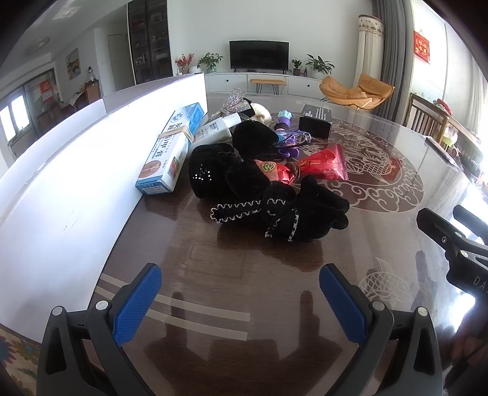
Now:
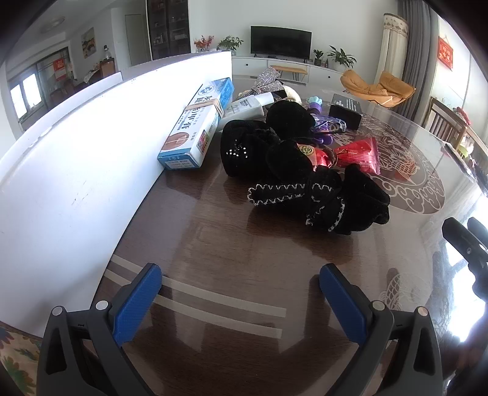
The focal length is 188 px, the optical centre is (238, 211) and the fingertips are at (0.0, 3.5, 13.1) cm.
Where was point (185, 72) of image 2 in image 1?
[159, 100]
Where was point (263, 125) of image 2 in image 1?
[226, 147]
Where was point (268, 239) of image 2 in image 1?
[232, 251]
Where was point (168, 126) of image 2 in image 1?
[144, 155]
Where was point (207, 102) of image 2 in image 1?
[177, 129]
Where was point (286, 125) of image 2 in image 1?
[247, 145]
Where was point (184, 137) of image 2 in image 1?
[157, 165]
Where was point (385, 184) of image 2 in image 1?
[354, 189]
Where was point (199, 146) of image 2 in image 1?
[170, 173]
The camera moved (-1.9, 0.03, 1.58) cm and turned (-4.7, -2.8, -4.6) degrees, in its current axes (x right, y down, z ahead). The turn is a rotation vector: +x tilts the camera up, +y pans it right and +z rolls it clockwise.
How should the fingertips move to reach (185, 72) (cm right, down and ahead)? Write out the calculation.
Match in image 1: (159, 100)
Lens distortion: too large to triangulate
Estimated depth ≈ 14.8 cm
Right of the camera ≈ -5.5 cm
Down from the camera ≈ -14.3 cm
Offset = (right, down, depth) - fingertips = (-5.5, -14.3, 14.8) - (0.0, 3.5, 13.1) = (-5.5, -17.8, 1.7) cm
Between the fingers? no
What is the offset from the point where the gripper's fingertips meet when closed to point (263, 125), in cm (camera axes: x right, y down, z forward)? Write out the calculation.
Match in image 1: (226, 147)
Lens distortion: too large to triangulate
Estimated depth ≈ 14.7 cm
Right of the camera ≈ 2.1 cm
Down from the camera ≈ -7.3 cm
Offset = (right, down, depth) - fingertips = (2.1, -7.3, 14.7) - (0.0, 3.5, 13.1) = (2.1, -10.8, 1.6) cm
Between the fingers? no
